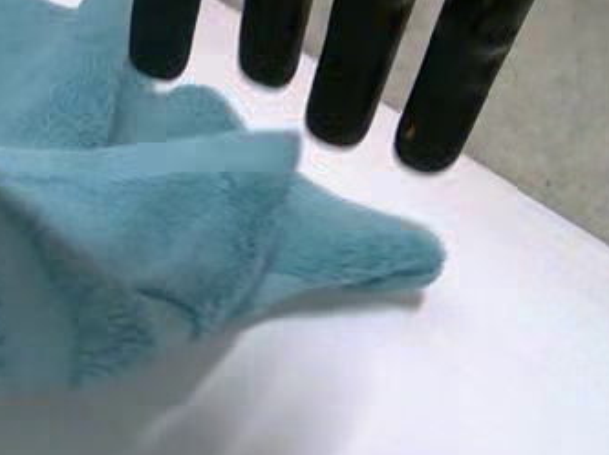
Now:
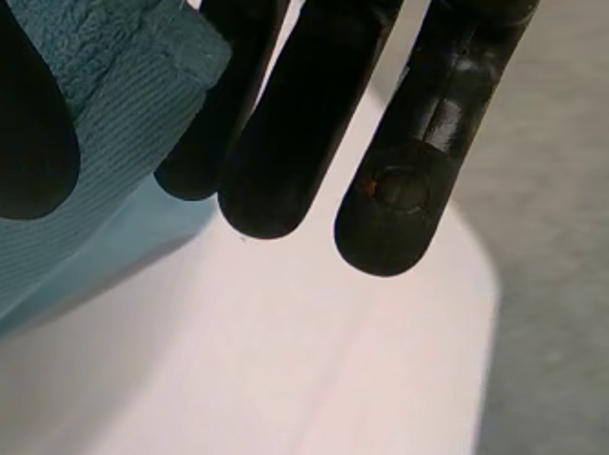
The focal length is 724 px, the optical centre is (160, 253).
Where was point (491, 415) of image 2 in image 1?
out of view
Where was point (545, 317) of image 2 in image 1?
out of view
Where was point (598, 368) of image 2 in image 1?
out of view
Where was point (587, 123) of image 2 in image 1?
out of view
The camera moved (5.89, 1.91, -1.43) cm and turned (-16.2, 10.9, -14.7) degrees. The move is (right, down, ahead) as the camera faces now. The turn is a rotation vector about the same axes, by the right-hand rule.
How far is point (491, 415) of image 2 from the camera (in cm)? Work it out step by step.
In image 1: out of view, so can't triangulate
Estimated depth ~ 77.5 cm
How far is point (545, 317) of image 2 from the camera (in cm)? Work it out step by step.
In image 1: out of view, so can't triangulate
Estimated depth ~ 70.3 cm
